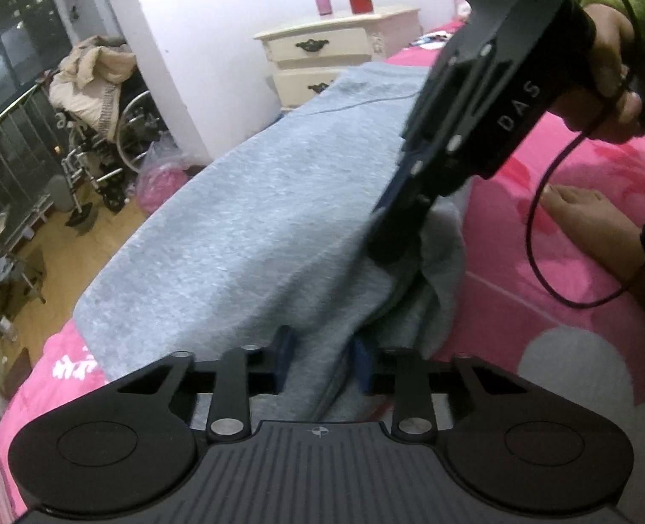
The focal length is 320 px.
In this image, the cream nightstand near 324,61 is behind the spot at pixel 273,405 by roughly 0.858 m.
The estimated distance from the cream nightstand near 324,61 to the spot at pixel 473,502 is 1.221 m.
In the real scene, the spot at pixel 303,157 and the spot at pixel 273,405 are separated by 0.216 m, point to point.
